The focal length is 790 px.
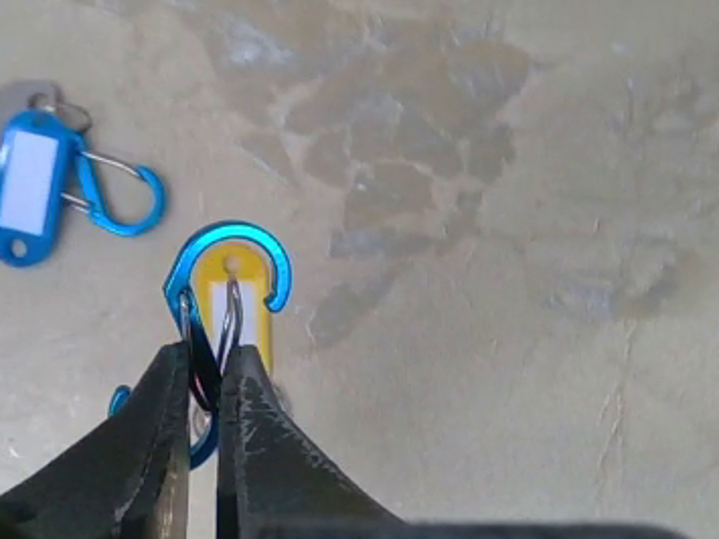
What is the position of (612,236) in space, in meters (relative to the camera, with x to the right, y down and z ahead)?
(0.080, -0.011, 0.265)

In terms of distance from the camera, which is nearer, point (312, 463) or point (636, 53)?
point (312, 463)

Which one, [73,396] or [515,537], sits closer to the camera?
[515,537]

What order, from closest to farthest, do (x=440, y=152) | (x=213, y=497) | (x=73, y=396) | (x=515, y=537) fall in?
(x=515, y=537), (x=213, y=497), (x=73, y=396), (x=440, y=152)

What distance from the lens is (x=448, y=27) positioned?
0.260 meters

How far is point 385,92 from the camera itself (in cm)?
25.6

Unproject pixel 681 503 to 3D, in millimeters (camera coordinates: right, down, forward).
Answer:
(99, 73, 263)

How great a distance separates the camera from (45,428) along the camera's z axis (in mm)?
233

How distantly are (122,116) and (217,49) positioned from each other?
0.123 feet

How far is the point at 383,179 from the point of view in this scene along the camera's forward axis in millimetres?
254

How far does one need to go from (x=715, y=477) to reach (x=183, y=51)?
0.216 m

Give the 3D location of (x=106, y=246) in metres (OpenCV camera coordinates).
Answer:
(-0.079, -0.007, 0.239)

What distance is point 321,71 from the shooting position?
0.253 meters

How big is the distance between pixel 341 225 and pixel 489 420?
2.99 inches

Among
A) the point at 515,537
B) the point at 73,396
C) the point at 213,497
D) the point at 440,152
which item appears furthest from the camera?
the point at 440,152

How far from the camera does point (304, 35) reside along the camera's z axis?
0.829 ft

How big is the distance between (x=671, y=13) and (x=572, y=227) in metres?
0.081

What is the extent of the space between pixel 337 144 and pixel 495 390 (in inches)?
3.60

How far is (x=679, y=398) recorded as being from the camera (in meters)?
0.265

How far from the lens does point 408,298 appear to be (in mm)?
253

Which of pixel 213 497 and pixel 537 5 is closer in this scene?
pixel 213 497

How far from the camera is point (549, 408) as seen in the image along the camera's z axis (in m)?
0.258

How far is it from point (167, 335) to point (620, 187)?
0.153m
